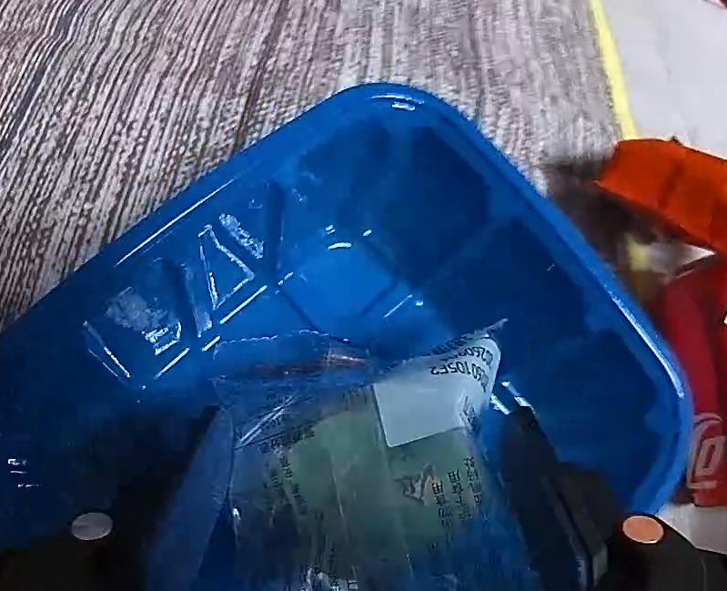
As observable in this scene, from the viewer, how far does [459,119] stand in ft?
0.437

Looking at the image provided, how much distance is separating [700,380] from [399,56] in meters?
0.172

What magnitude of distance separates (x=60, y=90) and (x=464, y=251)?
0.142m

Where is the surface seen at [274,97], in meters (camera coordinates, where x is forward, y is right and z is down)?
(0.185, -0.031, -0.069)

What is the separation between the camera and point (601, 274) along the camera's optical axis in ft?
0.431

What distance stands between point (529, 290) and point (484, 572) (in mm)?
76

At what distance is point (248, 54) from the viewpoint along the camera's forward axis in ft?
0.617

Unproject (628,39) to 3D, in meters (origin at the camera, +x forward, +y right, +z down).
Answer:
(0.283, 0.159, -0.152)

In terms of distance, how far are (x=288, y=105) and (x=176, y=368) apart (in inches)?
3.88

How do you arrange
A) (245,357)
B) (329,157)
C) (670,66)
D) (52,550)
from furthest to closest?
(670,66) > (245,357) > (329,157) > (52,550)

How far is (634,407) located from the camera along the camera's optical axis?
130 millimetres

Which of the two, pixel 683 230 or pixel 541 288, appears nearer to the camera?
pixel 541 288

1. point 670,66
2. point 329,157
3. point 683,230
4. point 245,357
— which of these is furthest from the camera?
point 670,66

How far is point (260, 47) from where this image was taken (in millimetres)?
190

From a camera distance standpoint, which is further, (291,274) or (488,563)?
(291,274)

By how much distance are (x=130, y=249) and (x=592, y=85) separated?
24.3cm

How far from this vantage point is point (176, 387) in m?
0.142

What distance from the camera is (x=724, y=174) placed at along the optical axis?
0.544 ft

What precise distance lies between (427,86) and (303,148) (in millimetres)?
113

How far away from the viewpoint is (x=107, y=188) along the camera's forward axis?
0.508 feet

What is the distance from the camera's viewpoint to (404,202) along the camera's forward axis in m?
0.152

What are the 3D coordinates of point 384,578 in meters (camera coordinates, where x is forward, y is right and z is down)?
(0.099, 0.004, 0.055)
